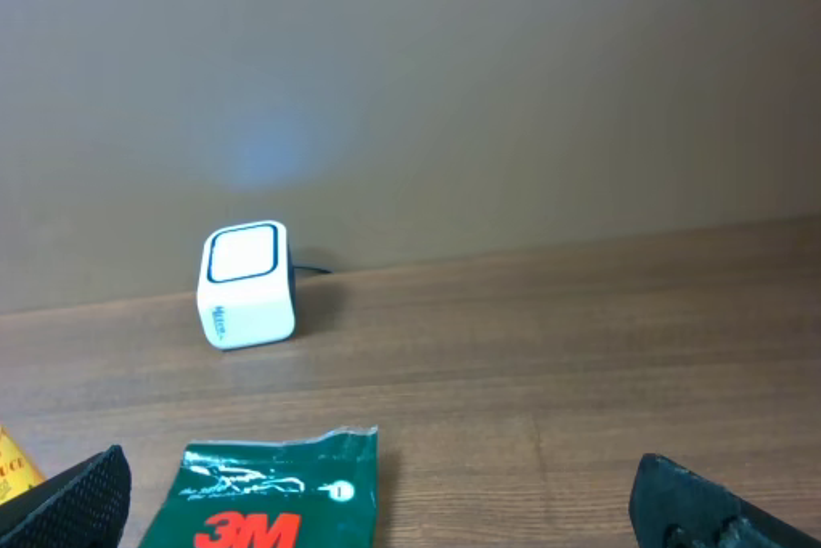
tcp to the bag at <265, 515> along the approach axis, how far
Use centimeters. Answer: 14.9 centimeters
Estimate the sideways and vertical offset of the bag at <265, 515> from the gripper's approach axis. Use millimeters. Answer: 68 millimeters left and 176 millimeters down
